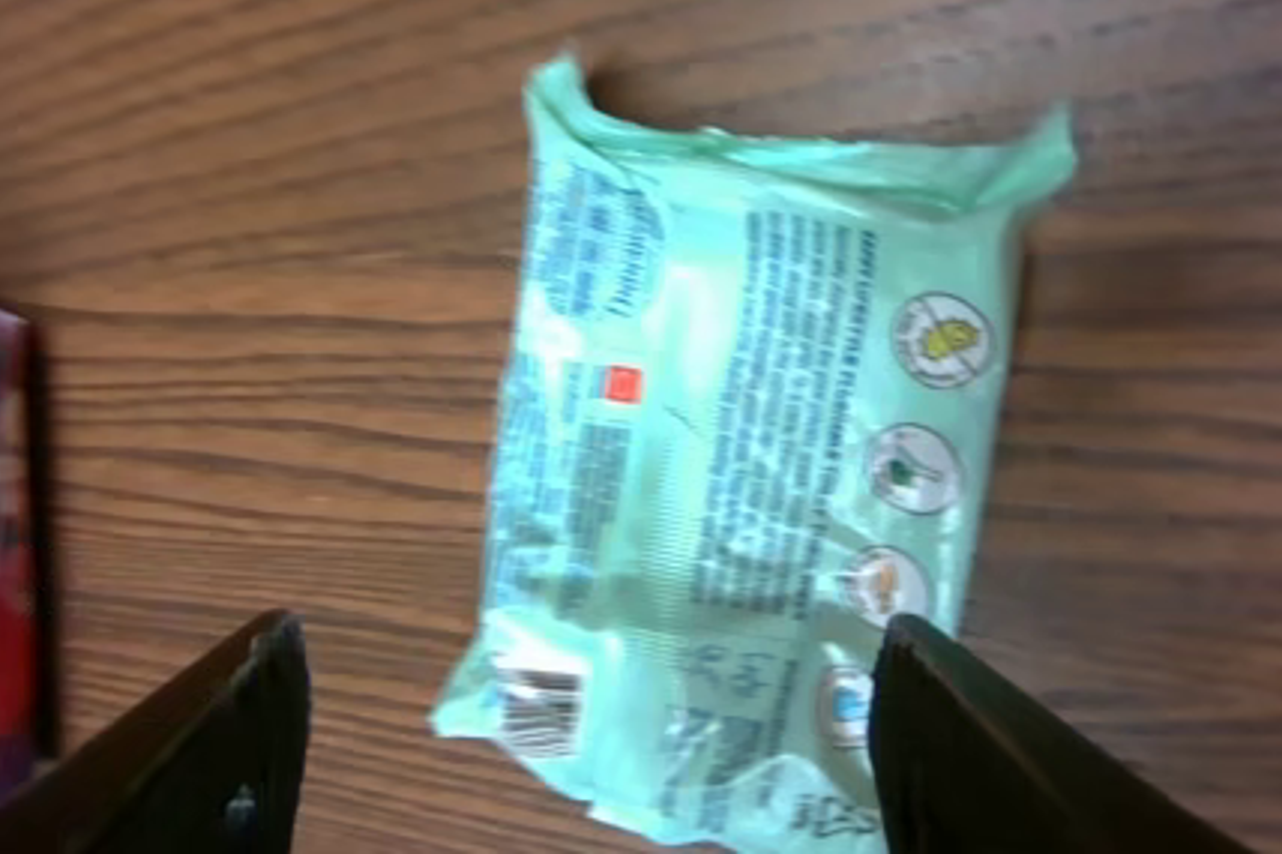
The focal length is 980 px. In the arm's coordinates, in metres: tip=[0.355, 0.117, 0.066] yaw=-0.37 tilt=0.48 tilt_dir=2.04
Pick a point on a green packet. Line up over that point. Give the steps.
Green packet: pixel (768, 280)
Going straight down, the gripper lands at: (712, 511)
Offset right in the picture ≈ 0.007 m
Offset up in the picture ≈ 0.035 m
Picture right, in the arm's axes = (cos(yaw), sin(yaw)) = (cos(-0.37), sin(-0.37)) = (0.932, -0.362)
Picture up, in the arm's axes = (-sin(yaw), cos(yaw)) = (0.362, 0.932)
Move = offset right × picture right + offset up × picture up = 0.007 × (0.932, -0.362) + 0.035 × (0.362, 0.932) = (0.019, 0.030) m
Target = tip + move = (0.355, 0.117) + (0.019, 0.030) = (0.374, 0.147) m
Length of the move = √(0.019² + 0.030²) = 0.036 m
Lined up before moving (within 0.02 m)? 0.036 ≥ 0.02, so no
